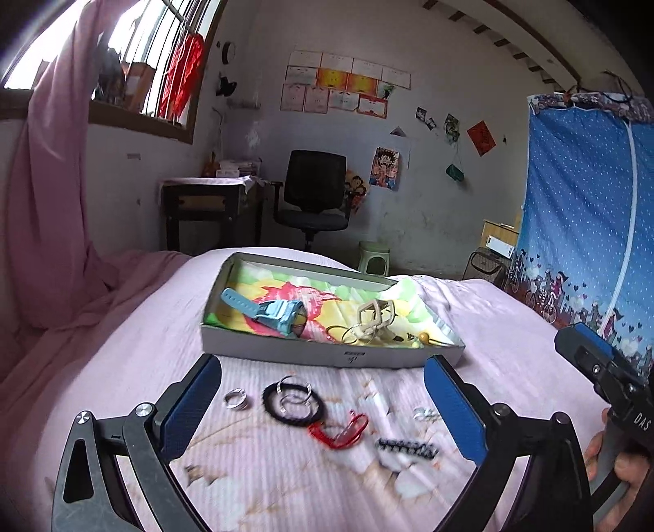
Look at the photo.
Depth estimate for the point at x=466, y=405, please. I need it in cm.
6.9cm

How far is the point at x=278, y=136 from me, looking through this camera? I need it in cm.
186.7cm

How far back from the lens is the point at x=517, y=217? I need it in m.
1.307m

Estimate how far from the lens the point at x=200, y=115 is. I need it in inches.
44.8in

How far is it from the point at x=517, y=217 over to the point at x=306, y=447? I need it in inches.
73.7in

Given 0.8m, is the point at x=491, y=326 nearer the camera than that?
yes

